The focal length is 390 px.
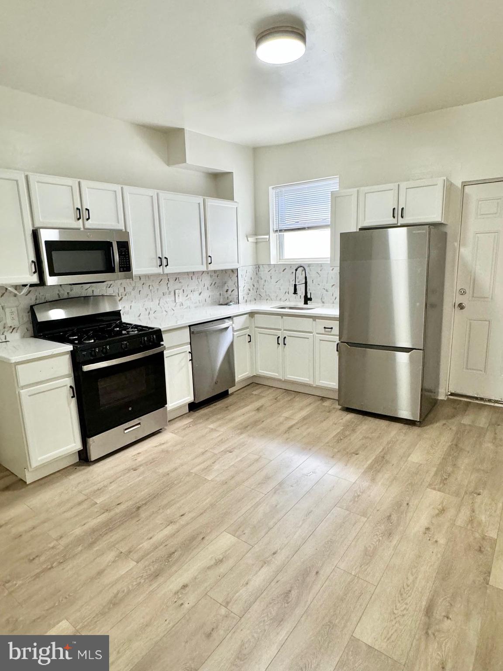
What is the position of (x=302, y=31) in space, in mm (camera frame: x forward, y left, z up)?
(2221, -289, 1727)

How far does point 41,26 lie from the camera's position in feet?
6.89

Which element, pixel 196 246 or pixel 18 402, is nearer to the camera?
pixel 18 402

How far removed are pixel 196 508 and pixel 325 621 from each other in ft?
3.33

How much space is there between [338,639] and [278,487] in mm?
1071

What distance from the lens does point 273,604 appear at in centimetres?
172

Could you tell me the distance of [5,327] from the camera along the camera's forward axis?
296 centimetres

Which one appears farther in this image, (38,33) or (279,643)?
(38,33)

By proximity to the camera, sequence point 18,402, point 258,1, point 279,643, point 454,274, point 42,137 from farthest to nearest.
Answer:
point 454,274 → point 42,137 → point 18,402 → point 258,1 → point 279,643

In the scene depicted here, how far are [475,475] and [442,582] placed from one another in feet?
3.52

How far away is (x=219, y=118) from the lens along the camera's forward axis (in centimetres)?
363

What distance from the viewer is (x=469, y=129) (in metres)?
3.47

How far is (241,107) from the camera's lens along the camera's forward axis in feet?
11.1

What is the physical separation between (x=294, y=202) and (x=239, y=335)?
1.80 meters

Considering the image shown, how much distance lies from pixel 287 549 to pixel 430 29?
300cm

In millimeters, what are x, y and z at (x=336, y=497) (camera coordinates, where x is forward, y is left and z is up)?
(2463, -538, -1020)

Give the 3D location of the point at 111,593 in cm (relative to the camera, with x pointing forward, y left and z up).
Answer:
(180, 65, -119)

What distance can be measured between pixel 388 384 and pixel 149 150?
319cm

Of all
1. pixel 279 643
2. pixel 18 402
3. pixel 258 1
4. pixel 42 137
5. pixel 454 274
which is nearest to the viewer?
pixel 279 643

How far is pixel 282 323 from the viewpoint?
423cm

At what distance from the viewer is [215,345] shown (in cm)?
397

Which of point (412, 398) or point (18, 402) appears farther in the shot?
point (412, 398)

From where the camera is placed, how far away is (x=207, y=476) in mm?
2746
